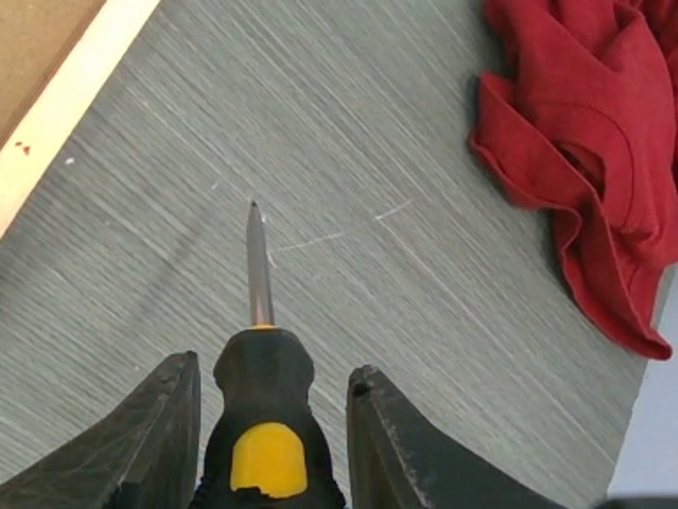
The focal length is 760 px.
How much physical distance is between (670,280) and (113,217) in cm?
44.5

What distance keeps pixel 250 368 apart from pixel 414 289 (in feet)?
0.841

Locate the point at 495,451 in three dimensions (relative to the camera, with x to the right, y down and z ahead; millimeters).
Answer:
(84, 107, 413)

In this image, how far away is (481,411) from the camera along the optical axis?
410 millimetres

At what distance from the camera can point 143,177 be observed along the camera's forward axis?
29.6 centimetres

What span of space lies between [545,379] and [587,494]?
8.0 centimetres

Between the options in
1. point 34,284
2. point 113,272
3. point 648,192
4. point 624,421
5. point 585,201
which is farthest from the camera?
point 624,421

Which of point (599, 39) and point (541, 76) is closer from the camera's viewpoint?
point (541, 76)

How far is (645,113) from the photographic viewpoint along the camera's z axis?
1.408 feet

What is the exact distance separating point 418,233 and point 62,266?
0.614 feet

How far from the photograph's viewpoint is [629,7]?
0.456 metres

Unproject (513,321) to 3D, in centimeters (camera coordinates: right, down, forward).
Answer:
(9.7, 3.8, 43.5)

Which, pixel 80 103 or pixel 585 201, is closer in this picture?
pixel 80 103

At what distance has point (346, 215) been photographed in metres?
0.363

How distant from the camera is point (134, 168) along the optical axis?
294mm

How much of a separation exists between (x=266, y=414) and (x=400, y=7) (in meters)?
0.326

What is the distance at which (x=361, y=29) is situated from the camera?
38.6 centimetres

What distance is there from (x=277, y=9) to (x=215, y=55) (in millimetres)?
44

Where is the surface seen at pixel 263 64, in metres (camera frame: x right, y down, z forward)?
(-0.034, -0.085, 0.342)

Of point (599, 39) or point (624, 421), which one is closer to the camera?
point (599, 39)

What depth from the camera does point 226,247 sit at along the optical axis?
0.318 m

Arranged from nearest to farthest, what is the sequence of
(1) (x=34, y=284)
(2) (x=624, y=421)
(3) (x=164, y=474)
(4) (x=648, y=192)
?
(3) (x=164, y=474) < (1) (x=34, y=284) < (4) (x=648, y=192) < (2) (x=624, y=421)

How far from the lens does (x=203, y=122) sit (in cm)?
31.8
